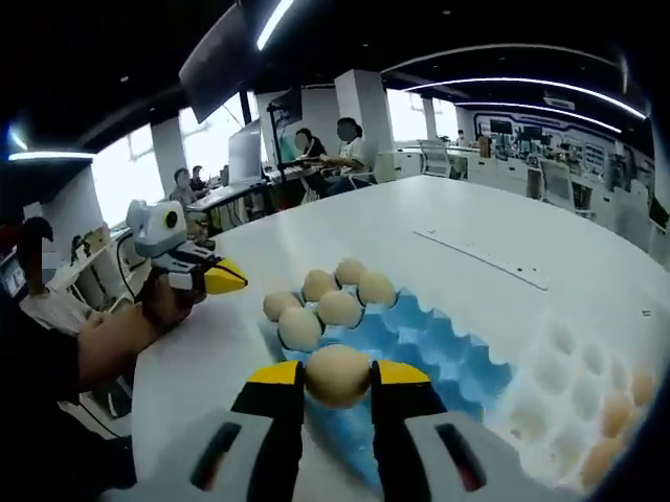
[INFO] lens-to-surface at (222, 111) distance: 3.13 m
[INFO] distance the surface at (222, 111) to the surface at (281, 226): 4.31 m
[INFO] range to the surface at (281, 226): 0.60 m
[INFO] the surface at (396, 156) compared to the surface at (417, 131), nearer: the surface at (396, 156)
